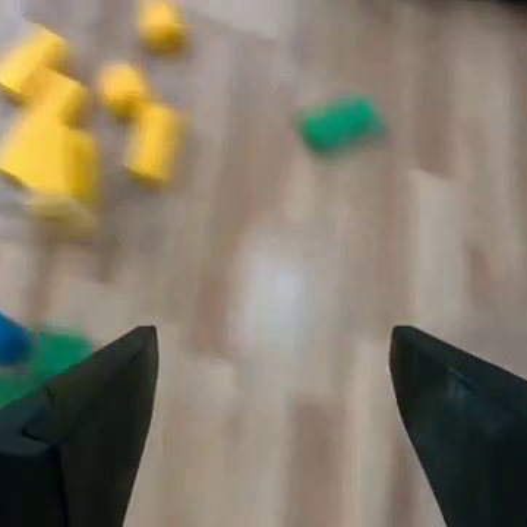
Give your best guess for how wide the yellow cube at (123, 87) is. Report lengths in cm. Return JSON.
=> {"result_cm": 4.2}
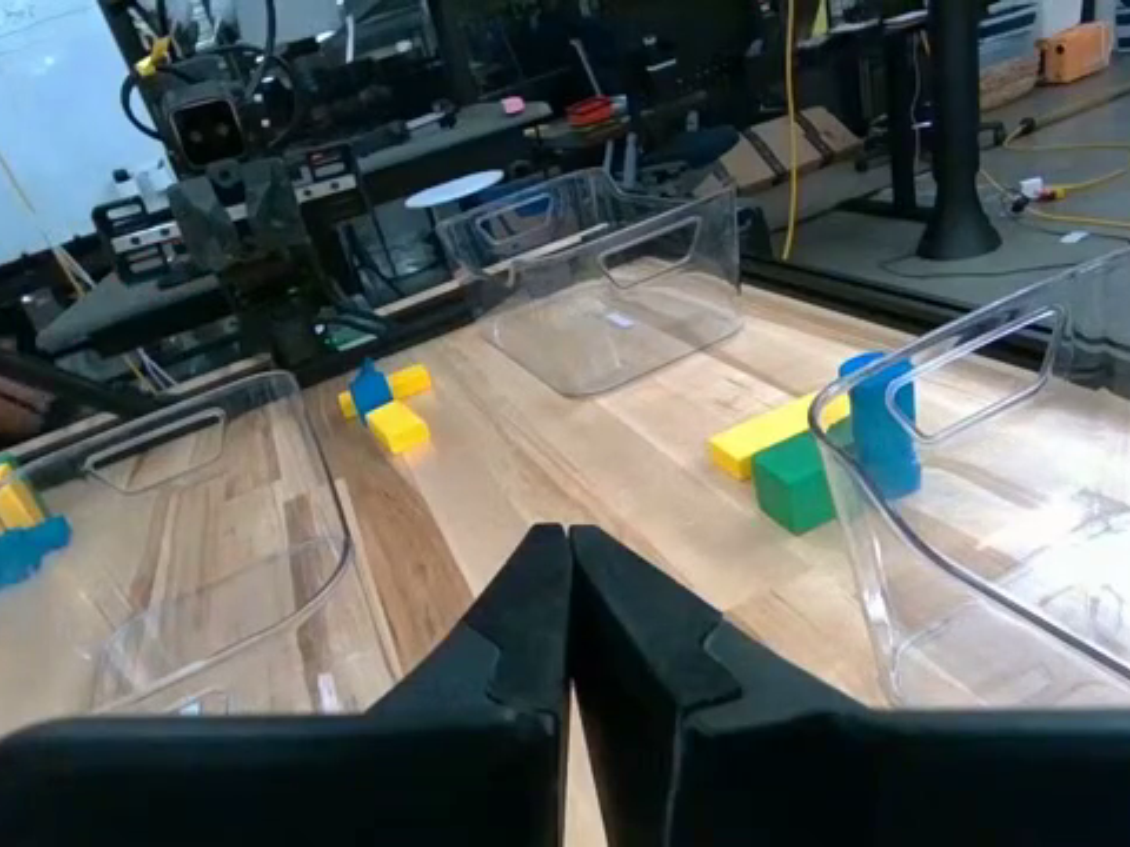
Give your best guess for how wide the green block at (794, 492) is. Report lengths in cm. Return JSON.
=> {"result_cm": 3.1}
